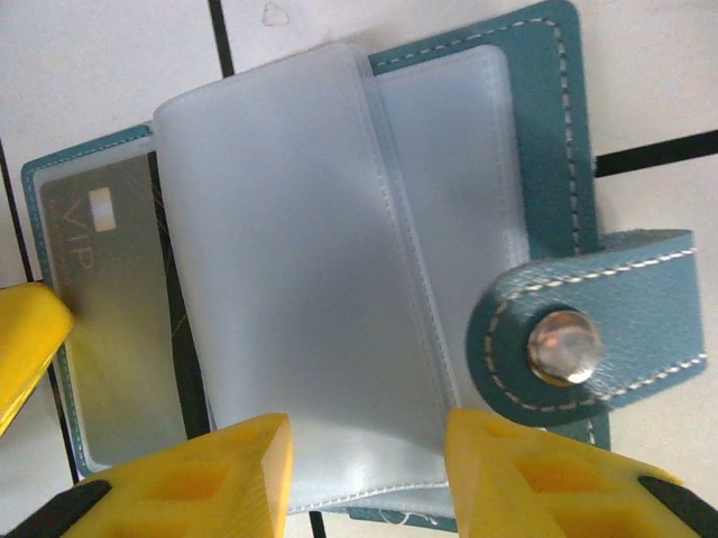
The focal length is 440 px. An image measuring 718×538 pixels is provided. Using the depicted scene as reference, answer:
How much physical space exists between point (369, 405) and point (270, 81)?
69 mm

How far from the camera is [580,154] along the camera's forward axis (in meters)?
0.075

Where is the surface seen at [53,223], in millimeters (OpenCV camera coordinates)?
(-90, -15, 129)

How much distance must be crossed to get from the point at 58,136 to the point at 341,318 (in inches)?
4.50

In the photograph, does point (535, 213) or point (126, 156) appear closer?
point (535, 213)

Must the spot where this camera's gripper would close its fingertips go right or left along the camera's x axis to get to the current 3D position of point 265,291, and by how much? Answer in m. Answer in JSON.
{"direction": "left", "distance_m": 0.022}

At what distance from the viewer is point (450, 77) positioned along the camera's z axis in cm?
8.1

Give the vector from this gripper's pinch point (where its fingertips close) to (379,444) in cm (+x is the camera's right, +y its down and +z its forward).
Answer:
(0.2, 0.2, 0.2)

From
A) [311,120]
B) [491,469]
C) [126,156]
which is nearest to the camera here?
[491,469]

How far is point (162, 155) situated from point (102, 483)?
0.223 ft

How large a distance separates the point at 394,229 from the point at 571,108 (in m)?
0.037

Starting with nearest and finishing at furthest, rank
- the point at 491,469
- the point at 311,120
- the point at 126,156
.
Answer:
the point at 491,469
the point at 311,120
the point at 126,156

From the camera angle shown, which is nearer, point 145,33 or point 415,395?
point 415,395

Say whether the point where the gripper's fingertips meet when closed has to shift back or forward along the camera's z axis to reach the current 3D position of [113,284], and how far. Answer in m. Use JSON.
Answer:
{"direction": "forward", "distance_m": 0.028}

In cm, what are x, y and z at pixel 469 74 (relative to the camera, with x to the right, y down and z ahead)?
(2.0, -3.6, 8.0)

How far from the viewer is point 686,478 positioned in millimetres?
81

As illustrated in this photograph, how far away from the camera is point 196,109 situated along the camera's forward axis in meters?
0.093

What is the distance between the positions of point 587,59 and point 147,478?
101 mm

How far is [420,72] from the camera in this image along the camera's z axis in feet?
0.275

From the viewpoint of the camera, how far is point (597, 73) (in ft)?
0.257

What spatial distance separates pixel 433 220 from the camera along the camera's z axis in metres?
0.085

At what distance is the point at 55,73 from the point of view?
0.442ft

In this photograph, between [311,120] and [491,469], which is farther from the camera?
[311,120]

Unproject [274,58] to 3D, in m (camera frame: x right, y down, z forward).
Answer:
(-0.020, -0.051, 0.104)

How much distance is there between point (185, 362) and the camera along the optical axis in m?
0.115

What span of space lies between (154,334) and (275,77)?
0.242ft

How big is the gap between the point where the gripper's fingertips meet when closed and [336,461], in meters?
0.011
